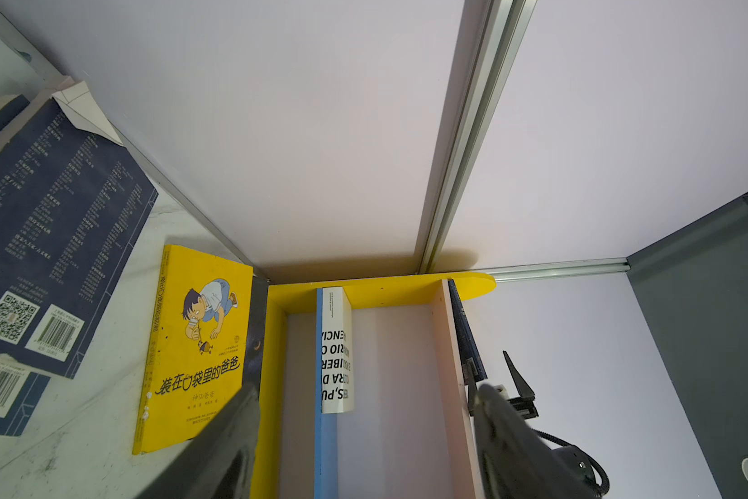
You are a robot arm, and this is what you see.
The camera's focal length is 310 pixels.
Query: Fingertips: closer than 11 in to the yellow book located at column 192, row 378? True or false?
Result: False.
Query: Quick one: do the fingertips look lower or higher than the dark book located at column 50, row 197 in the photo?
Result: Lower.
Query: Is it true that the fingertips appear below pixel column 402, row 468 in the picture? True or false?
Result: False.
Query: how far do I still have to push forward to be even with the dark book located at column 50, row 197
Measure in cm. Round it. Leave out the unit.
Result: 15
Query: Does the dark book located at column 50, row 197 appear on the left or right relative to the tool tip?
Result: left
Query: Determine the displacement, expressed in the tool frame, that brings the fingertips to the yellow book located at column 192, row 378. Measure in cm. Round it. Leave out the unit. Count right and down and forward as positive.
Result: -22, 24, 20
